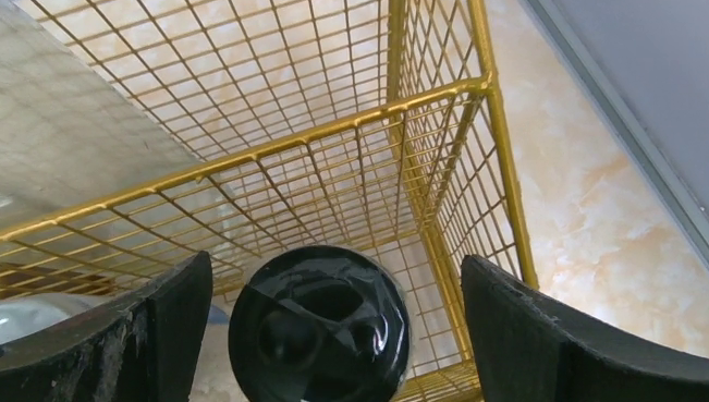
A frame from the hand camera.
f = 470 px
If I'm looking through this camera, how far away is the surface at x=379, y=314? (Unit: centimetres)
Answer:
15.5cm
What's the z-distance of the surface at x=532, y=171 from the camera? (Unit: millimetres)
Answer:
317mm
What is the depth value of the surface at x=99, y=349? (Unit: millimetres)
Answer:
80mm
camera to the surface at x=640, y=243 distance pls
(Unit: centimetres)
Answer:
30.0cm
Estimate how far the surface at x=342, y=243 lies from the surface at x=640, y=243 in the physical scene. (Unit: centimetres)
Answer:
19.1cm
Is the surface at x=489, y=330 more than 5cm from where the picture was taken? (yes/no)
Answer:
Yes
